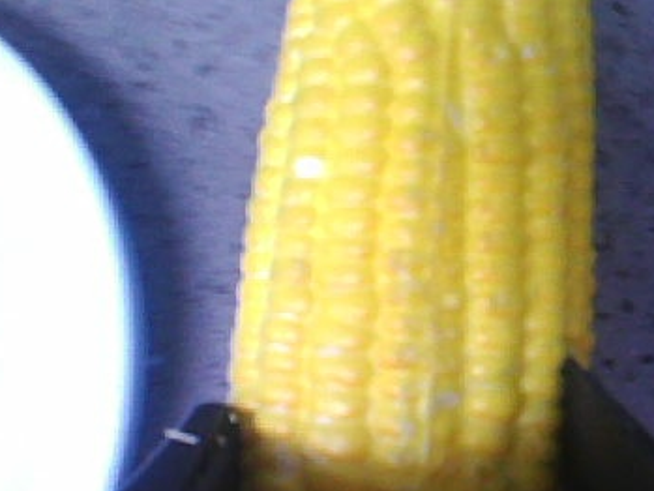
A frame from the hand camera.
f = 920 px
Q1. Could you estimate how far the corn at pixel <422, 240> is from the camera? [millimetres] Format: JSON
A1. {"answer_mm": 105}

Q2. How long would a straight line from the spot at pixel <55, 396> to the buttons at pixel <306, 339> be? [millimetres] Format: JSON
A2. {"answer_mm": null}

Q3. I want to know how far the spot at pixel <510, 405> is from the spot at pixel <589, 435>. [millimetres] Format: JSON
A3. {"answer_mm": 10}

